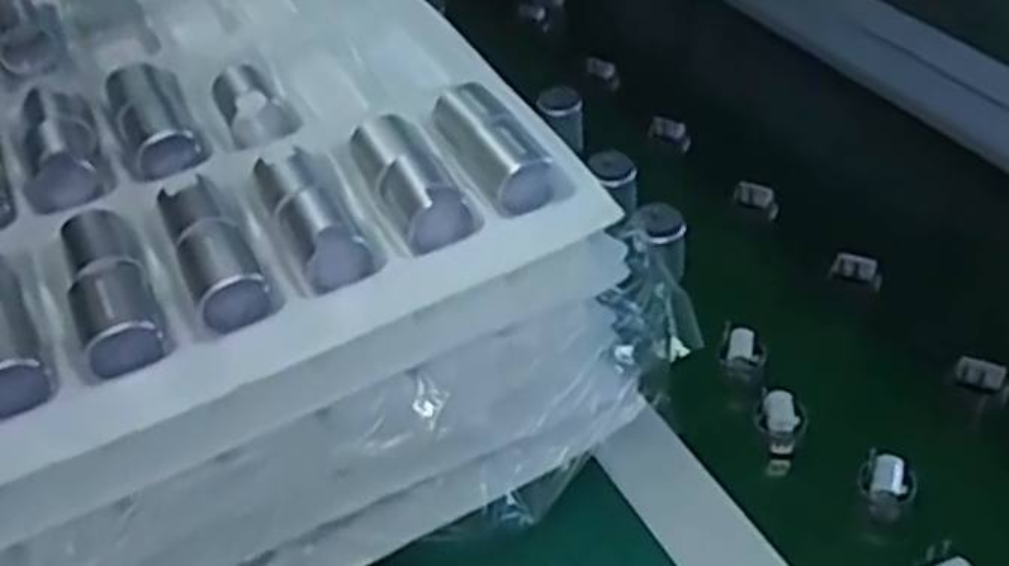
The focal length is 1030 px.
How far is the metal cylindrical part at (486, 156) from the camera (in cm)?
45.5
